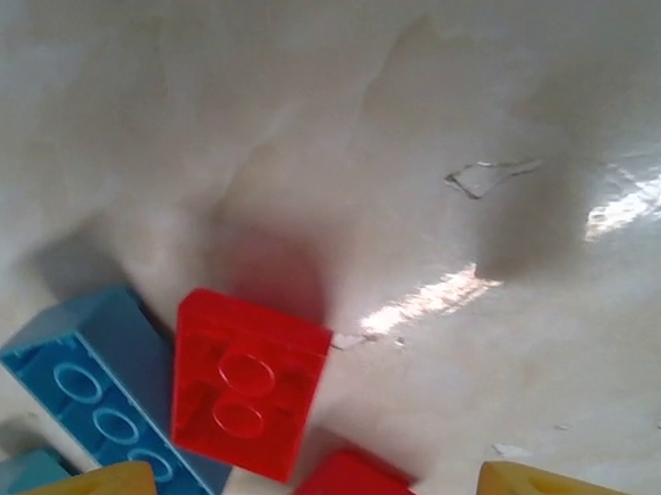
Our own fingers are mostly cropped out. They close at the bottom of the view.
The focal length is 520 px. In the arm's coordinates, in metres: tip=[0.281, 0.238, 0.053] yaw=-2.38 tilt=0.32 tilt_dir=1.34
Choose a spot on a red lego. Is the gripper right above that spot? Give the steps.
Red lego: at (250, 362)
Going straight down, the gripper lands at: (363, 332)
Error right in the image ~ -0.021 m
Error up in the image ~ 0.005 m (measured in the arm's xy plane; from this camera angle, the point appears below the landing spot)
Image right, in the arm's axes = (cos(yaw), sin(yaw)) = (cos(-2.38), sin(-2.38)) = (-0.724, -0.690)
Image up, in the arm's axes = (-sin(yaw), cos(yaw)) = (0.690, -0.724)
Move = error right * image right + error up * image up = -0.021 * (-0.724, -0.690) + 0.005 * (0.690, -0.724) = (0.019, 0.011) m
Goal = tip + move = (0.281, 0.238) + (0.019, 0.011) = (0.300, 0.249) m
Distance to move = sqrt(0.019**2 + 0.011**2) = 0.022 m
Lined up (within 0.02 m)? 0.022 >= 0.02, so no
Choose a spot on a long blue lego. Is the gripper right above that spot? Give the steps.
Long blue lego: at (90, 357)
Going straight down, the gripper lands at: (363, 332)
Error right in the image ~ -0.063 m
Error up in the image ~ -0.004 m
Image right, in the arm's axes = (cos(yaw), sin(yaw)) = (cos(-2.38), sin(-2.38)) = (-0.724, -0.690)
Image up, in the arm's axes = (-sin(yaw), cos(yaw)) = (0.690, -0.724)
Move = error right * image right + error up * image up = -0.063 * (-0.724, -0.690) + (-0.004) * (0.690, -0.724) = (0.043, 0.046) m
Goal = tip + move = (0.281, 0.238) + (0.043, 0.046) = (0.324, 0.284) m
Distance to move = sqrt(0.043**2 + 0.046**2) = 0.063 m
Lined up (within 0.02 m)? 0.063 >= 0.02, so no
